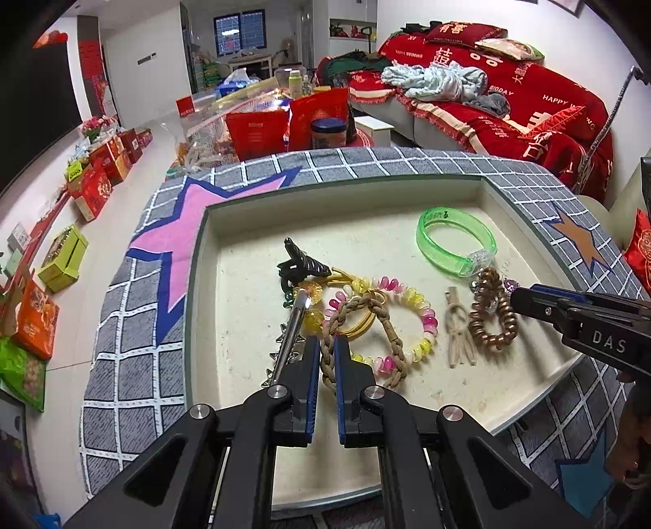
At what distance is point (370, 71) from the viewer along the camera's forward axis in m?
1.757

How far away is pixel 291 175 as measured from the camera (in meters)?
0.281

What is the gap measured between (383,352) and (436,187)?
0.570 feet

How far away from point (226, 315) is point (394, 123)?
1756 mm

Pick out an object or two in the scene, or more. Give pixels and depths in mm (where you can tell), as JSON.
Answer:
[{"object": "grey grid-patterned cloth", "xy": [122, 366], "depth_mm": 133}, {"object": "pink-and-yellow bead bracelet", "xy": [407, 318]}, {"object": "silver barrette", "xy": [291, 338], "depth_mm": 137}]

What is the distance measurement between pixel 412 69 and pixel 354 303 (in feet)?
5.827

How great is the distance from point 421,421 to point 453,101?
155.7 cm

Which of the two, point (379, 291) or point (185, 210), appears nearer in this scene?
point (379, 291)

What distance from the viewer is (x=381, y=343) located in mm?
148

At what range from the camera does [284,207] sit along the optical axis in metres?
0.203

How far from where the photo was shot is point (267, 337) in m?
0.153

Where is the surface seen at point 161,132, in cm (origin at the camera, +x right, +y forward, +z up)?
(-222.6, 237.7, 195.9)

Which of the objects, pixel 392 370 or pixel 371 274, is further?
pixel 371 274

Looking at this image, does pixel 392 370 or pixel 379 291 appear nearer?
pixel 392 370

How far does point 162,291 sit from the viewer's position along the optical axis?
175 mm

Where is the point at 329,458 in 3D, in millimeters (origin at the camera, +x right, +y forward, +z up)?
(0, 108, -95)

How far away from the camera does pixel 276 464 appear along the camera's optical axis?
10.6 centimetres

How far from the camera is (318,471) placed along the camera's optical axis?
10.4 centimetres
